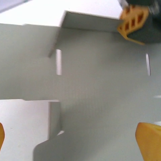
Q1. In which direction and by how much should the end effector translate sideways to align with the paper box @ (97, 84)?
A1. right: 0.035 meters

Q2. fingertips to the paper box @ (97, 84), forward component along the gripper's axis only?
A2. 0.092 meters

